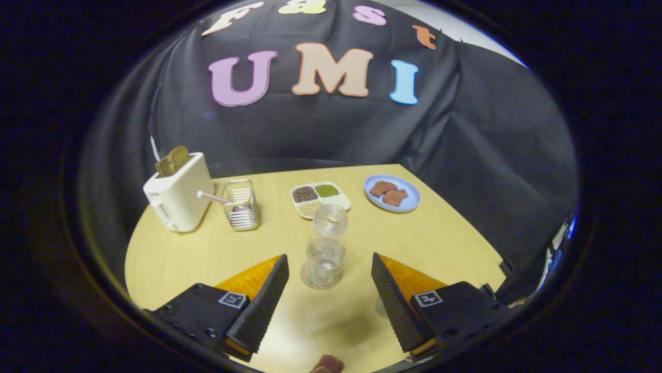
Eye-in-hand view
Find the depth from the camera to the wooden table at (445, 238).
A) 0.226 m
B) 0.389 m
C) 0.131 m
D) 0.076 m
B) 0.389 m
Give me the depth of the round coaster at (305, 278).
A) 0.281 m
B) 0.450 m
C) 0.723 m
A) 0.281 m
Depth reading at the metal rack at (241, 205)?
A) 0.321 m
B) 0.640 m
A) 0.321 m
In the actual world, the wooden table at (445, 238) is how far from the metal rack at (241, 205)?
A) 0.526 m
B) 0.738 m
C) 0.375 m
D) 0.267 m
A) 0.526 m
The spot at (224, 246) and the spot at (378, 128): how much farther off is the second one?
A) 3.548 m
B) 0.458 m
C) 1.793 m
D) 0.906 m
B) 0.458 m
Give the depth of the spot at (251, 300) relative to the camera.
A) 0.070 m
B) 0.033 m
A) 0.070 m
